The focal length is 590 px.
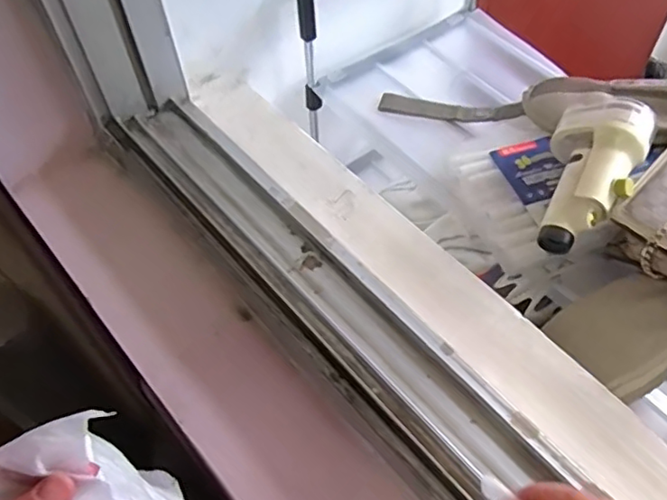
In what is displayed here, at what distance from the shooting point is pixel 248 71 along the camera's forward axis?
70.6 centimetres

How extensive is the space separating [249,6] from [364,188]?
23.3 centimetres

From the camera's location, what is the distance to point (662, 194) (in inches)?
19.62

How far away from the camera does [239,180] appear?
21.75 inches

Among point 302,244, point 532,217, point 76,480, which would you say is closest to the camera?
point 76,480

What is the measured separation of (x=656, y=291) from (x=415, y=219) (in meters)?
0.34

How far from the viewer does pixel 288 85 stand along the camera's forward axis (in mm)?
758

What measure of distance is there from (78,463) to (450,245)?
0.53 metres

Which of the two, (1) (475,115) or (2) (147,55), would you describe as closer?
(2) (147,55)

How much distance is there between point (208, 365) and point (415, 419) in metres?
0.20

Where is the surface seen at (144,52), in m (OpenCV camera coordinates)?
(-0.176, -0.184, 0.582)

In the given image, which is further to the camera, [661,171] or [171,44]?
[171,44]

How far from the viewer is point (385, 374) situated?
430mm

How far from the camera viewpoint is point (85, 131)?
61.9cm

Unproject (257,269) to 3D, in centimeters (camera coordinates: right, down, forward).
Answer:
(-6.1, 1.7, 49.3)

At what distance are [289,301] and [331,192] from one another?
160 mm

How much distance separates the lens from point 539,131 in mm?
636

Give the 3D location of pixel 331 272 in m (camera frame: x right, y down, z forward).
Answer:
(-0.001, 0.019, 0.492)

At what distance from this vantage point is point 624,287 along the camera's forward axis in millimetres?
510

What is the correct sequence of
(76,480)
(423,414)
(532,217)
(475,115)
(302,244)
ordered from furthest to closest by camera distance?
(475,115), (532,217), (302,244), (423,414), (76,480)

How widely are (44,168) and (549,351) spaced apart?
522 millimetres

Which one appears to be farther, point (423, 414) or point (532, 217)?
point (532, 217)

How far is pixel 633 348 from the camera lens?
0.49 meters
